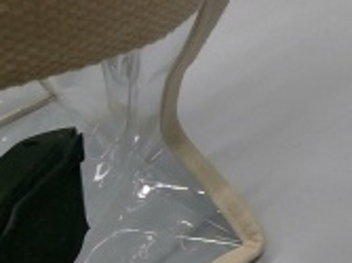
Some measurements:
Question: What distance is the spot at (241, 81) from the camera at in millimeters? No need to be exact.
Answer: About 334 millimeters.

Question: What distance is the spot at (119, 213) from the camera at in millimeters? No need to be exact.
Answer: About 240 millimeters.

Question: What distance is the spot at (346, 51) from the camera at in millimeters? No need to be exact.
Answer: About 338 millimeters.

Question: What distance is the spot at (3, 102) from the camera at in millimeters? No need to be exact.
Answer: About 379 millimeters.

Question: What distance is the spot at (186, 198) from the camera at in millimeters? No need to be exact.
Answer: About 238 millimeters.

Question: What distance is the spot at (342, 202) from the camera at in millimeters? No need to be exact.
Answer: About 209 millimeters.

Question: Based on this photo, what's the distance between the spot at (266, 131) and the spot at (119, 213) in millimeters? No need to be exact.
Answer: roughly 100 millimeters

